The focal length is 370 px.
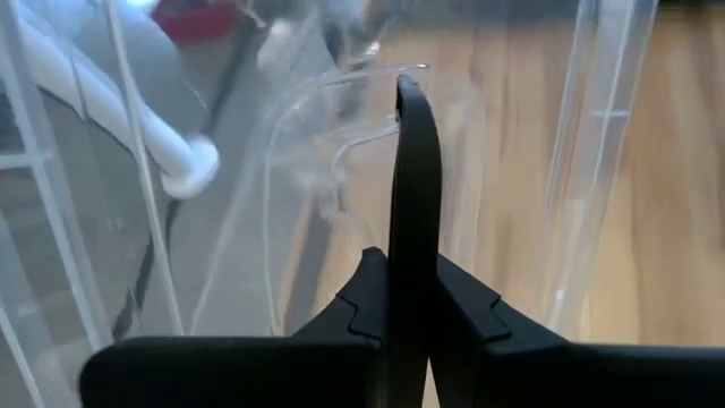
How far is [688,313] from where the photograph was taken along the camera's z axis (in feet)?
1.025

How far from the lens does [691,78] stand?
1.317 feet

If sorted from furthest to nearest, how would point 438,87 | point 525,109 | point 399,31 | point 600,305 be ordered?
point 399,31 → point 438,87 → point 525,109 → point 600,305

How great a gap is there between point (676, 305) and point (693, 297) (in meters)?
0.016

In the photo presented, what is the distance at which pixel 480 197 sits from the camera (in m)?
0.410

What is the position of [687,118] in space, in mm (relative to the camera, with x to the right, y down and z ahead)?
(341, -95, 384)

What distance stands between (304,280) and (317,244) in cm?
4.6

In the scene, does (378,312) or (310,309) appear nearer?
(378,312)

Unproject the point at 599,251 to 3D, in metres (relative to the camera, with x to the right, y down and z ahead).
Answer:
(0.227, 0.042, 0.353)

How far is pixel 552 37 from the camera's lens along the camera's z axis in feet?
1.565

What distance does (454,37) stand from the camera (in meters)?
0.524

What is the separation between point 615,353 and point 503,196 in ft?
1.284

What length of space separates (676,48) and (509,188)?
0.858ft

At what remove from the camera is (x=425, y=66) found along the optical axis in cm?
51.6

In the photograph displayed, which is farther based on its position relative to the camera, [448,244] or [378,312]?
[448,244]

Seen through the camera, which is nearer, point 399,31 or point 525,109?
point 525,109

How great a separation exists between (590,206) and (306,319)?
32.2 centimetres

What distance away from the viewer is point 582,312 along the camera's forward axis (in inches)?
13.18

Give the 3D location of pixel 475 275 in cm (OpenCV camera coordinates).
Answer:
(11.2, 7.0, 37.5)

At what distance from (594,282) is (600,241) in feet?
0.139

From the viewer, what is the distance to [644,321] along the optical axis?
0.319 metres

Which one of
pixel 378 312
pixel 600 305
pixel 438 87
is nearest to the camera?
pixel 378 312

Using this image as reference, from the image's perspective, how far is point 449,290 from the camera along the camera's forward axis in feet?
0.261
